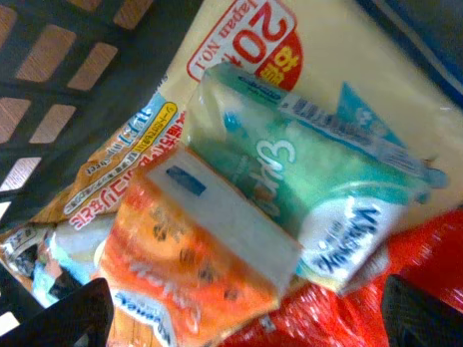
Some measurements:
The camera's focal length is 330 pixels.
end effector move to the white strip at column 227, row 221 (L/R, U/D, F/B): left by 0.01m / up by 0.02m / forward by 0.01m
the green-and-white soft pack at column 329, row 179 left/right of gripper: right
